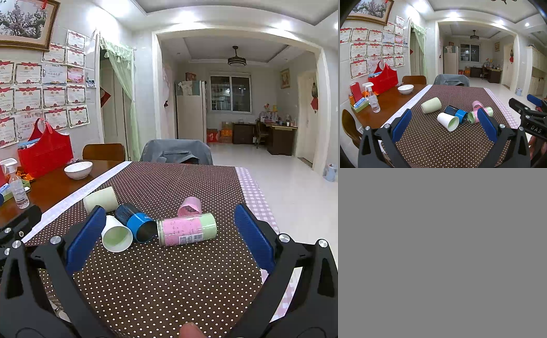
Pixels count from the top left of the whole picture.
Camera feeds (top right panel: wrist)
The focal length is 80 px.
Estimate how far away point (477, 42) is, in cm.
422.9
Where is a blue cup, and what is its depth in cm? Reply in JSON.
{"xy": [455, 113], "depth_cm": 35.5}
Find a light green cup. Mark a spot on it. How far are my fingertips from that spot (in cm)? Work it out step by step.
Where the fingertips would meet: pixel (443, 107), depth ≈ 13.1 cm
Light green cup: pixel (431, 105), depth ≈ 42.5 cm
Ahead = object depth - fingertip depth = 42.5 - 13.1 = 29.4 cm
Right of the fingertips ≈ -7.0 cm
Down from the fingertips ≈ 6.9 cm
Straight-line distance = √(ahead² + right² + down²) = √(29.4² + (-7.0)² + 6.9²) = 31.0 cm
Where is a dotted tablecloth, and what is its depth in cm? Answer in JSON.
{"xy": [430, 141], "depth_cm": 25.4}
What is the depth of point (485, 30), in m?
2.635
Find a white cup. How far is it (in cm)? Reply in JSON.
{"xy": [448, 121], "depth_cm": 29.8}
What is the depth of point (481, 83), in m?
3.456
